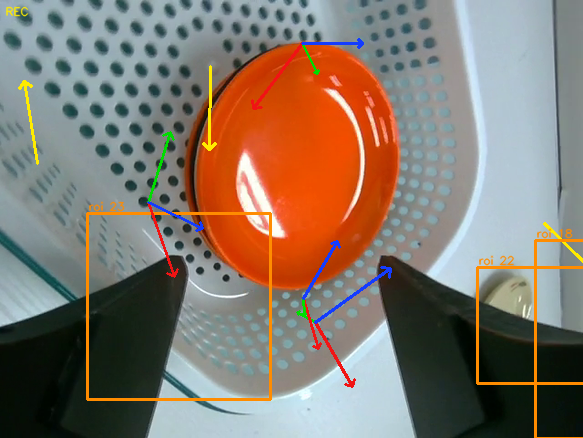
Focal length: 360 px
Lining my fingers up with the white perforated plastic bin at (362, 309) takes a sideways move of 52 mm right.
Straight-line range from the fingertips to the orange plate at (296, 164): 96 mm.
